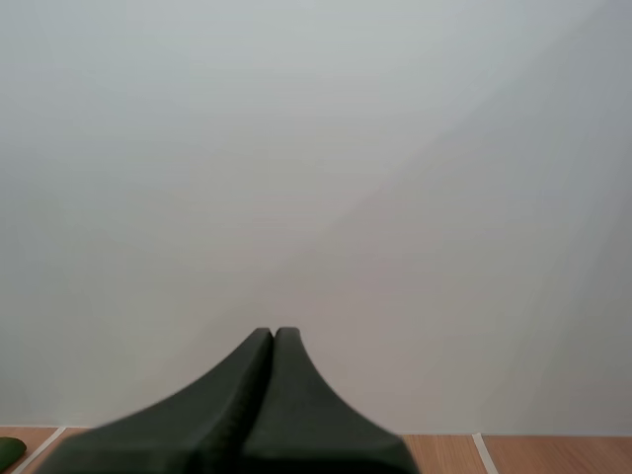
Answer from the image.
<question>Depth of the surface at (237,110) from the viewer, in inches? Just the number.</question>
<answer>17.4</answer>
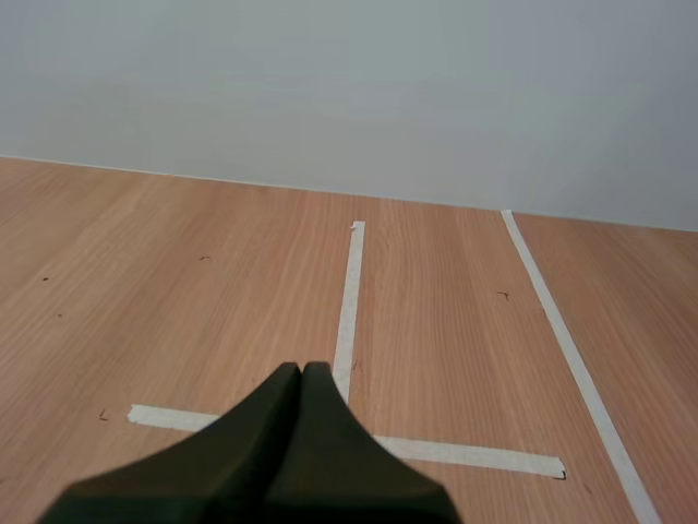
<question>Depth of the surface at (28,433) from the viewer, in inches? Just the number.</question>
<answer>8.7</answer>
